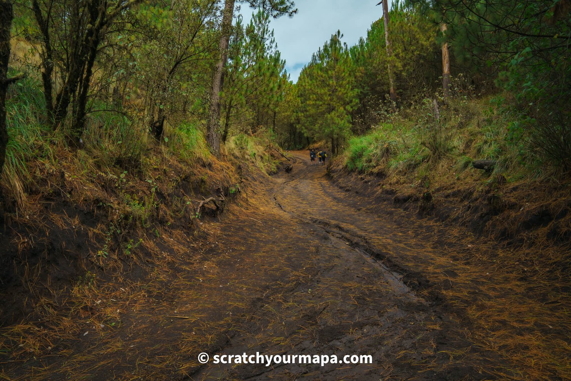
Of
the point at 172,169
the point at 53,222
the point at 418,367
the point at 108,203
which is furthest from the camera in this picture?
the point at 172,169

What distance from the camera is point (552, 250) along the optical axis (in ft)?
11.7

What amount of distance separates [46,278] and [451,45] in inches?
256

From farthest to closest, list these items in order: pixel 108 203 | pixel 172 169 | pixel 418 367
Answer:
pixel 172 169 > pixel 108 203 > pixel 418 367

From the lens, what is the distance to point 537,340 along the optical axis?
237 cm

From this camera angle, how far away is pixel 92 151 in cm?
393

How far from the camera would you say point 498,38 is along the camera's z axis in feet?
13.3

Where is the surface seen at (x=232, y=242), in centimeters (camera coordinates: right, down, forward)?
(-96, 94, 498)

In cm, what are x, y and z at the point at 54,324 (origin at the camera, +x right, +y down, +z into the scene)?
(-212, 123, 252)

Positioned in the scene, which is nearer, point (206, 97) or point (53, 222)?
point (53, 222)

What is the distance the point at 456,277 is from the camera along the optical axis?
3.68 meters

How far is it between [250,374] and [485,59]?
6.14 m

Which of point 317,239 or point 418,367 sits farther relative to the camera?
point 317,239

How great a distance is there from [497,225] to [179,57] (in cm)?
627

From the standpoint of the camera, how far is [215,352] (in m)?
2.41

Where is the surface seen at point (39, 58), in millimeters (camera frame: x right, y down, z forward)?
(-3562, -1919, 3990)

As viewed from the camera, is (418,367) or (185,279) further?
(185,279)

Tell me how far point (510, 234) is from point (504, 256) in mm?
467

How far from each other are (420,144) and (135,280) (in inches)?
327

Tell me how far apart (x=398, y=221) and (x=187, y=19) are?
617 centimetres

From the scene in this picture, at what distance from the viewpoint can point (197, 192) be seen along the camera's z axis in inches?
224

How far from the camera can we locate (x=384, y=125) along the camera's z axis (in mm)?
11906

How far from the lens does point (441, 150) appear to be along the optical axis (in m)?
7.42
